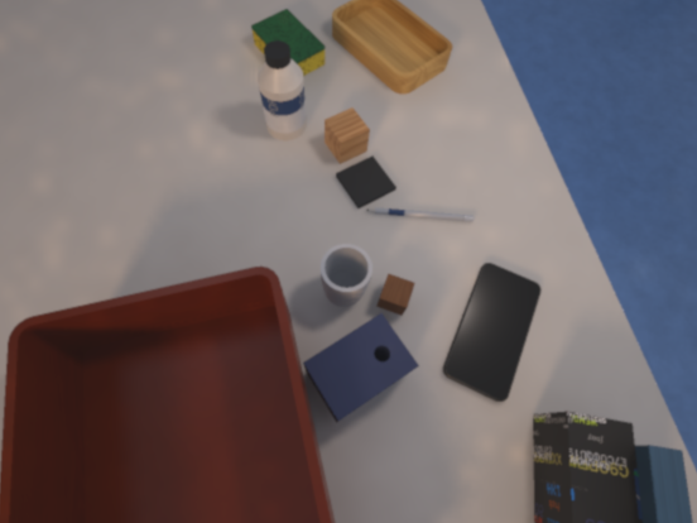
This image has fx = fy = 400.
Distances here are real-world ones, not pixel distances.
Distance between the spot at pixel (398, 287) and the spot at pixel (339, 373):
12.3 cm
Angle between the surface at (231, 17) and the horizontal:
0°
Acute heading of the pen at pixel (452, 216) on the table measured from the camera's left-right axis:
4°
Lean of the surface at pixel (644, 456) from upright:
14°
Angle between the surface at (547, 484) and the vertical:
0°
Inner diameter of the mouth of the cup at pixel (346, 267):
4.5 cm
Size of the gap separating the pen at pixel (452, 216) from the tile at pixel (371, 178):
0.7 cm
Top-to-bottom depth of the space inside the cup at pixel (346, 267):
6.1 cm
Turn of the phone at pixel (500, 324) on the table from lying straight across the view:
65°
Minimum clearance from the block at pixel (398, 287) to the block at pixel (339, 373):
2.6 cm
